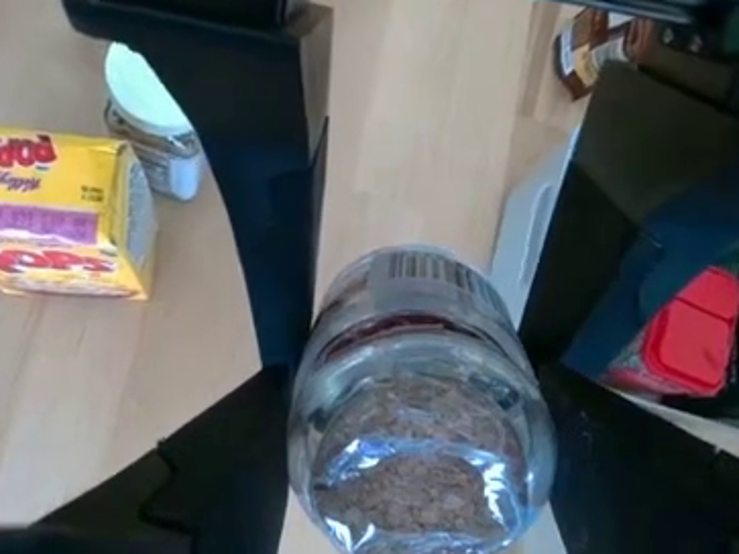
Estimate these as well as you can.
1. How much is the distance from the surface at <226, 497> to the surface at <564, 510>?
The surface at <226, 497> and the surface at <564, 510> sit about 5.0 cm from each other.
2. How far into the scene is the surface at <359, 390>, counting from the camera?
In this image, the depth of the surface at <359, 390> is roughly 9.1 cm.
3. How far away from the viewer does the surface at <455, 310> sit?
From the viewpoint of this photo, the surface at <455, 310> is 10.4 cm away.
4. What's the straight distance from the surface at <687, 11> over to the surface at <436, 104>?
The surface at <687, 11> and the surface at <436, 104> are 32.6 cm apart.
5. What's the camera-distance offset of the surface at <564, 510> beyond the surface at <226, 497>?
The camera's distance to the surface at <564, 510> is greater than its distance to the surface at <226, 497> by 2.6 cm.
6. Is the distance from the camera to the surface at <687, 11> smaller than the distance from the camera to the surface at <687, 296>? Reply YES or NO.
YES
